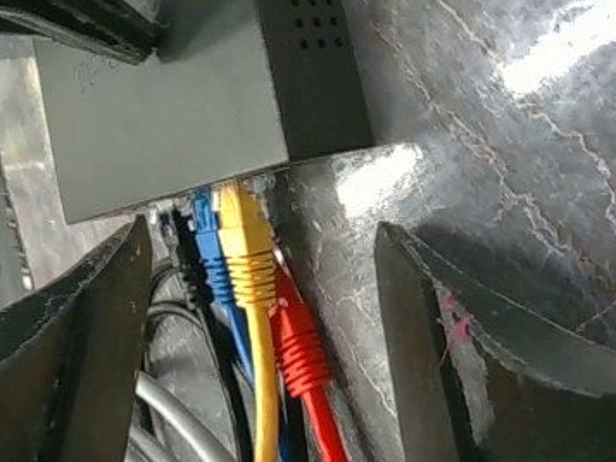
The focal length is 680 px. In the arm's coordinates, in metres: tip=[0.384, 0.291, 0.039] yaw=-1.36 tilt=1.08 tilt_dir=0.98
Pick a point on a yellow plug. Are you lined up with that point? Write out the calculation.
Yellow plug: pixel (245, 235)
Going straight down, the gripper lands at: (357, 218)
Gap right in the image ~ -0.024 m
Gap up in the image ~ -0.007 m
Image right, in the arm's axes = (cos(yaw), sin(yaw)) = (cos(-1.36), sin(-1.36)) = (0.209, -0.978)
Image up, in the arm's axes = (-sin(yaw), cos(yaw)) = (0.978, 0.209)
Move = gap right * image right + gap up * image up = -0.024 * (0.209, -0.978) + (-0.007) * (0.978, 0.209) = (-0.012, 0.022) m
Target = tip + move = (0.384, 0.291) + (-0.012, 0.022) = (0.372, 0.313) m
Length of the move = sqrt((-0.012)**2 + 0.022**2) = 0.025 m
Lined up (within 0.02 m)? 0.025 >= 0.02, so no
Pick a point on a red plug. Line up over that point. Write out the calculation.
Red plug: pixel (302, 352)
Going straight down, the gripper lands at: (357, 218)
Gap right in the image ~ -0.012 m
Gap up in the image ~ -0.038 m
Image right, in the arm's axes = (cos(yaw), sin(yaw)) = (cos(-1.36), sin(-1.36)) = (0.209, -0.978)
Image up, in the arm's axes = (-sin(yaw), cos(yaw)) = (0.978, 0.209)
Move = gap right * image right + gap up * image up = -0.012 * (0.209, -0.978) + (-0.038) * (0.978, 0.209) = (-0.040, 0.004) m
Target = tip + move = (0.384, 0.291) + (-0.040, 0.004) = (0.344, 0.295) m
Length of the move = sqrt((-0.040)**2 + 0.004**2) = 0.040 m
Already lined up (within 0.02 m)? 0.040 >= 0.02, so no
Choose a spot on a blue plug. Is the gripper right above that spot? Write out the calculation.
Blue plug: pixel (213, 249)
Going straight down, the gripper lands at: (357, 218)
Gap right in the image ~ -0.040 m
Gap up in the image ~ -0.015 m
Image right, in the arm's axes = (cos(yaw), sin(yaw)) = (cos(-1.36), sin(-1.36)) = (0.209, -0.978)
Image up, in the arm's axes = (-sin(yaw), cos(yaw)) = (0.978, 0.209)
Move = gap right * image right + gap up * image up = -0.040 * (0.209, -0.978) + (-0.015) * (0.978, 0.209) = (-0.023, 0.036) m
Target = tip + move = (0.384, 0.291) + (-0.023, 0.036) = (0.361, 0.327) m
Length of the move = sqrt((-0.023)**2 + 0.036**2) = 0.043 m
Lined up (within 0.02 m)? 0.043 >= 0.02, so no
